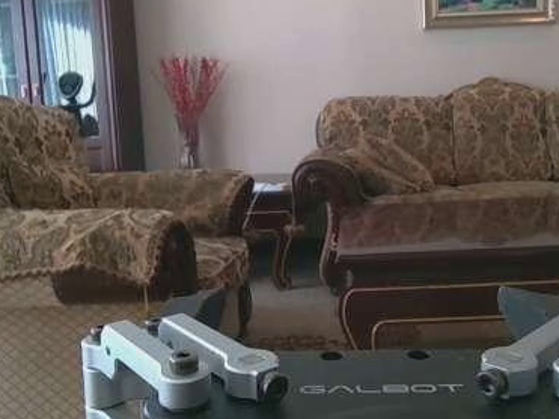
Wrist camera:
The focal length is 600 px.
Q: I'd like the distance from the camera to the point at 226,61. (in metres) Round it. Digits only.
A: 3.7
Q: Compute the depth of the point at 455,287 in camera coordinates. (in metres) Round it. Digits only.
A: 1.6
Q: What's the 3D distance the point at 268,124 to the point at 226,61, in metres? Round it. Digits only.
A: 0.5
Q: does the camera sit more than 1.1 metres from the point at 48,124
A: Yes
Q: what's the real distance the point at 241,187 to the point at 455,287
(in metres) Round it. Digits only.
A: 1.0
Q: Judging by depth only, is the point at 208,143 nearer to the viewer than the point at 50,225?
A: No
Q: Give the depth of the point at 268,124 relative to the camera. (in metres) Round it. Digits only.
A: 3.7
